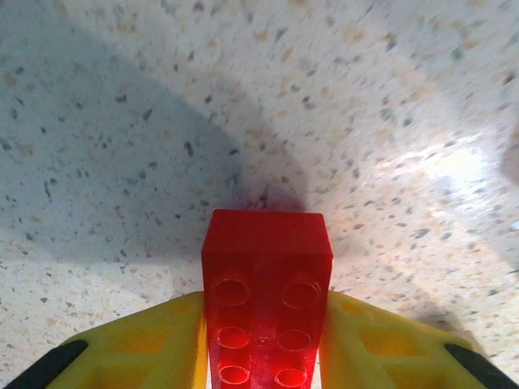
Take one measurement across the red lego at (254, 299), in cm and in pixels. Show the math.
Actual size ~ 3.1 cm
Endpoints: (205, 299), (326, 299)
Apparent size = 326 - 205 = 121 px
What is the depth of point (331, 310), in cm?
7.7
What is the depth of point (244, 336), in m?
0.083
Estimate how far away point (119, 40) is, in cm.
7.8
